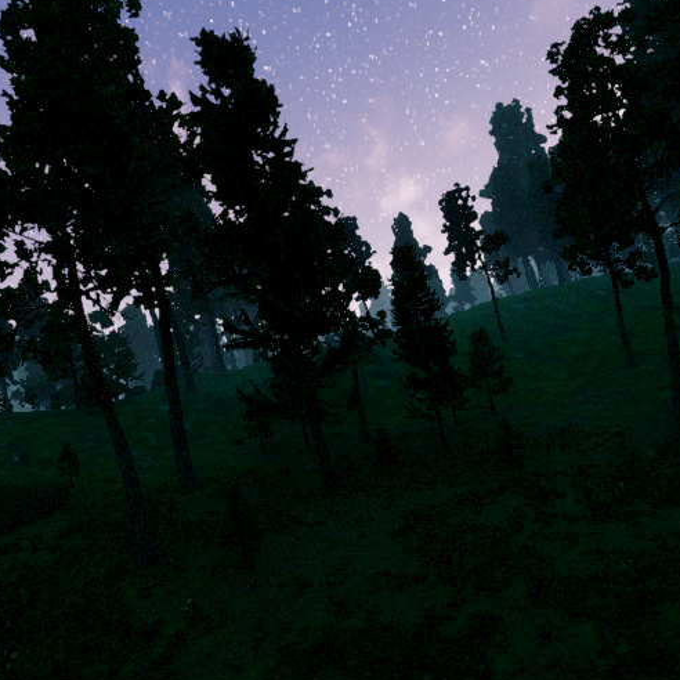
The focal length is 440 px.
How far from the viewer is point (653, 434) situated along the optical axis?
97.9 feet

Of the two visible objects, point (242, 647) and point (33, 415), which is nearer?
point (242, 647)

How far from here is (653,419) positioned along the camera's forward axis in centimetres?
3285

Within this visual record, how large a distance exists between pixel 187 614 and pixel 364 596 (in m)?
6.68

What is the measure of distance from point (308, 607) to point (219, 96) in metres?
33.0

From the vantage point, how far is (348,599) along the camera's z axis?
1588cm

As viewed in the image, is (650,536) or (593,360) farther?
(593,360)

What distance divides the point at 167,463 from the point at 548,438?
33.7m

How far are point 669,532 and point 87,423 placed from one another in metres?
55.6

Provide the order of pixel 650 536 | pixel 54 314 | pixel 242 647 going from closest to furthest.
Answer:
pixel 242 647, pixel 650 536, pixel 54 314

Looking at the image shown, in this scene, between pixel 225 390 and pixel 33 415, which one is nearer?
pixel 33 415

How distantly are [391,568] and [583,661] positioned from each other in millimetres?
8148

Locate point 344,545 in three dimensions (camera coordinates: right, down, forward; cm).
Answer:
(18, 1004, 2093)

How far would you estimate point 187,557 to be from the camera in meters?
21.3

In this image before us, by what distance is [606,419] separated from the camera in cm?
3557

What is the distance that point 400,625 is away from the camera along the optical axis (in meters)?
13.8

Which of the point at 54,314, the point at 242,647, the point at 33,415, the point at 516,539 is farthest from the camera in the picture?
the point at 54,314

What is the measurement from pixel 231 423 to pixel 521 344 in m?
42.5

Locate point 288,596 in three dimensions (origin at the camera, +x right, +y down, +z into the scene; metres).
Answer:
(-2.08, 10.14, 16.73)

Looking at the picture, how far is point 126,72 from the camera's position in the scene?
34.5 metres

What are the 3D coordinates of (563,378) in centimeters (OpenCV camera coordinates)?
(2562, 462, 5193)

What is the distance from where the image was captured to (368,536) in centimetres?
2158

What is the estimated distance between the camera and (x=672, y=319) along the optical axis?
35.1 m
